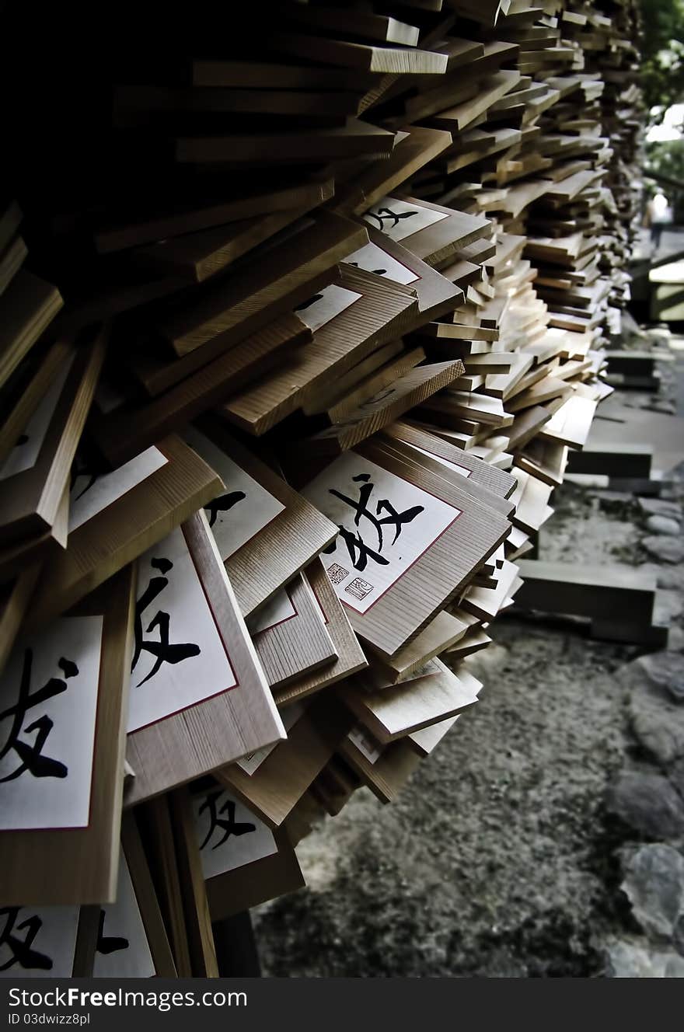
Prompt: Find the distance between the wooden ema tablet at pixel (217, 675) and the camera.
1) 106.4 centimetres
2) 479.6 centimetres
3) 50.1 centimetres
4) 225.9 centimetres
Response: 3

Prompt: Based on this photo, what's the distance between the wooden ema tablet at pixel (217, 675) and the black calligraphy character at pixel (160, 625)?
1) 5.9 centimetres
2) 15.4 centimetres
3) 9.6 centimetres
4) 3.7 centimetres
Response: 4

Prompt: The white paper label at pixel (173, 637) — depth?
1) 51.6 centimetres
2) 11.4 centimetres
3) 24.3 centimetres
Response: 1

